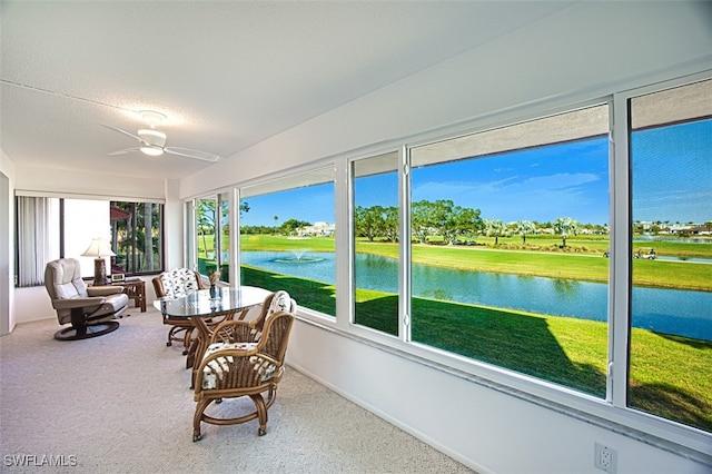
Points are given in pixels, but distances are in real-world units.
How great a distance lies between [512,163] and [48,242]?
23.9 ft

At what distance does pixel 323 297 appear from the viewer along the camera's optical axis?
3340 millimetres

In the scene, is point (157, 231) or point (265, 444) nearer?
point (265, 444)

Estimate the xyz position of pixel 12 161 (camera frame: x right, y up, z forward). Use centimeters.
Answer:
(-530, 116, 465)

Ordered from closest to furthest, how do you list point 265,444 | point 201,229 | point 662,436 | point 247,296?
point 662,436, point 265,444, point 247,296, point 201,229

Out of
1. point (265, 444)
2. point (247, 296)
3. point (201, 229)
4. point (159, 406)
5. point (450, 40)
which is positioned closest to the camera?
point (450, 40)

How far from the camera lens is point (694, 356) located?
144 cm

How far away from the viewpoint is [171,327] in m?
4.44

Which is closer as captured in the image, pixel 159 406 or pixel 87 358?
pixel 159 406

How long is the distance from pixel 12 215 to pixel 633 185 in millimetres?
7285

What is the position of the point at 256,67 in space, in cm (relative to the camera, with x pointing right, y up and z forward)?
(-67, 114, 203)

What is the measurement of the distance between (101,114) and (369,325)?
3108mm

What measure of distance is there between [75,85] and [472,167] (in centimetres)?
314

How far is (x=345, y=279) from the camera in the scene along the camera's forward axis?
281cm

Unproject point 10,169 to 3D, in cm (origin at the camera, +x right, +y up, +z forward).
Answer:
(-520, 101, 453)

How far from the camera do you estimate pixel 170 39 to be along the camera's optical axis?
1.70 m

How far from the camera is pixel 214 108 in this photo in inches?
107

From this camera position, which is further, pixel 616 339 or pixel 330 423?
pixel 330 423

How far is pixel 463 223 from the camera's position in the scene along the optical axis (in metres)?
2.61

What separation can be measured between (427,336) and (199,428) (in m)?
1.82

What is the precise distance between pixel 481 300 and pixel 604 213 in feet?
5.04

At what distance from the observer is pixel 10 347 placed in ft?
12.7

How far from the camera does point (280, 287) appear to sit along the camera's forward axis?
4.15 meters
